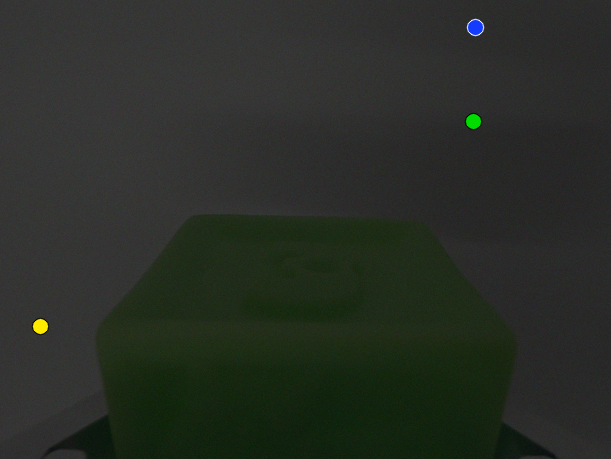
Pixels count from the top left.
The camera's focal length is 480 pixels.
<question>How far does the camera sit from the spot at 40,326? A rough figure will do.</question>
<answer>Approximately 271 millimetres</answer>
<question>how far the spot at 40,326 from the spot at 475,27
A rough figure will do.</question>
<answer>Approximately 275 millimetres</answer>
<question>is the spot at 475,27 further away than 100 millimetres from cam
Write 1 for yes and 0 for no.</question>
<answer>1</answer>
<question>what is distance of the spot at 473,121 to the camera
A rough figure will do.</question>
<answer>Approximately 239 millimetres</answer>
